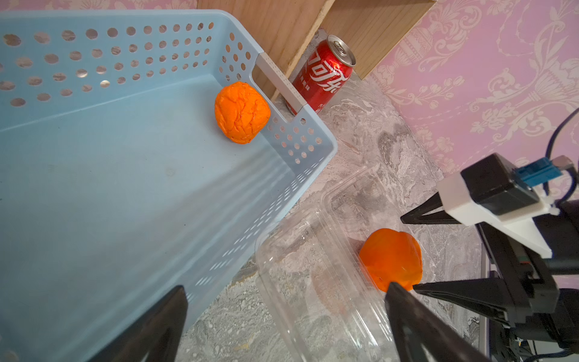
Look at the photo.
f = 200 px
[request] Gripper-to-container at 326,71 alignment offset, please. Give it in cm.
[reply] 5.6 centimetres right, then 8.5 centimetres up
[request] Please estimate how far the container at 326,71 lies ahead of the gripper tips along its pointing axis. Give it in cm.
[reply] About 25.8 centimetres
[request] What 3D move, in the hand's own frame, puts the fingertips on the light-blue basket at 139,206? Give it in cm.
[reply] 14.0 centimetres left, then 2.1 centimetres down, then 9.8 centimetres forward
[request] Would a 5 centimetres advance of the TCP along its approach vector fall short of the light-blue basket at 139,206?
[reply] Yes
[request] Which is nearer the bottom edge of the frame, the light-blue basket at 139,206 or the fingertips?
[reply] The fingertips
